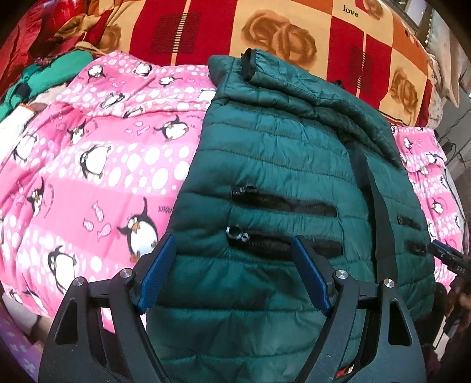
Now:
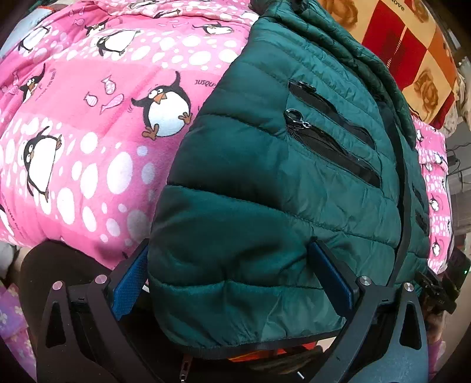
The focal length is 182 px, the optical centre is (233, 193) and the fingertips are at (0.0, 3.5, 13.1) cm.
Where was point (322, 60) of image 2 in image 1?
[276, 133]
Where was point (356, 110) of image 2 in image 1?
[314, 180]
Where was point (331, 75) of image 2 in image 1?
[284, 150]
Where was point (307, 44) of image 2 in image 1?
[258, 120]
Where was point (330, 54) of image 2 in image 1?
[287, 116]
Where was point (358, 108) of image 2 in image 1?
[318, 175]
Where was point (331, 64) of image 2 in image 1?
[287, 131]
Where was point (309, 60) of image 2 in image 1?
[258, 147]
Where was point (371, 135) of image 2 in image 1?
[332, 203]
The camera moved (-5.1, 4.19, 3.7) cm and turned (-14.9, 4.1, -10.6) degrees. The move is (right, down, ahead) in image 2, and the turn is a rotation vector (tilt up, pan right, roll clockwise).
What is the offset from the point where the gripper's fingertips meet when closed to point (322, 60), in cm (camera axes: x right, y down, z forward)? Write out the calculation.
Same point in image 1: (276, 133)
Lens distortion: too large to triangulate
Depth by eye ≈ 15.5 cm
Right of the camera ≈ 10.7 cm
Down from the camera ≈ -15.9 cm
From the fingertips = (right, down, depth) - fingertips = (10.7, -15.9, 15.5) - (0.0, 3.5, 13.1) = (10.7, -19.4, 2.4) cm
Between the fingers? no
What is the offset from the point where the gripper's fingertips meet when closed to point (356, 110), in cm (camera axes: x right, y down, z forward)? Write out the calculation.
Same point in image 1: (314, 180)
Lens distortion: too large to triangulate
Depth by eye ≈ 14.5 cm
Right of the camera ≈ 12.9 cm
Down from the camera ≈ -8.7 cm
From the fingertips = (right, down, depth) - fingertips = (12.9, -8.7, 14.5) - (0.0, 3.5, 13.1) = (12.9, -12.2, 1.4) cm
Between the fingers? no
